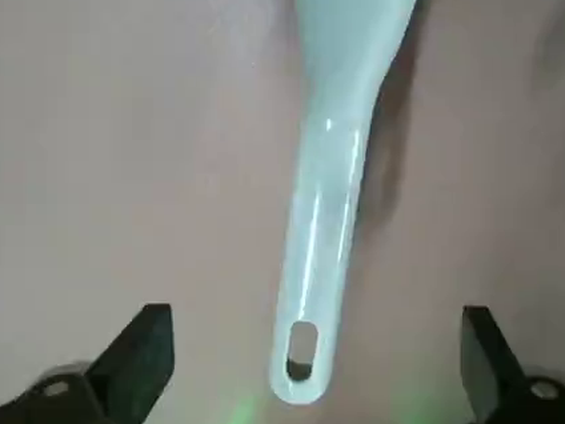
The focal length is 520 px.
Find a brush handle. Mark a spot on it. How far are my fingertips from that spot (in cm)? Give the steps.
Where the fingertips would meet: at (320, 315), depth ~ 15.6 cm
Brush handle: at (332, 156), depth ~ 18.8 cm
Forward = object depth - fingertip depth = 18.8 - 15.6 = 3.2 cm
Right of the fingertips ~ 0.3 cm
Down from the fingertips ~ -4.7 cm
Straight-line distance = sqrt(forward**2 + right**2 + down**2) = sqrt(3.2**2 + 0.3**2 + (-4.7)**2) = 5.7 cm
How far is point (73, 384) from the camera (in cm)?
9.9
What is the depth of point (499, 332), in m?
0.122
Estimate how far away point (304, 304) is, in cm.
19.2
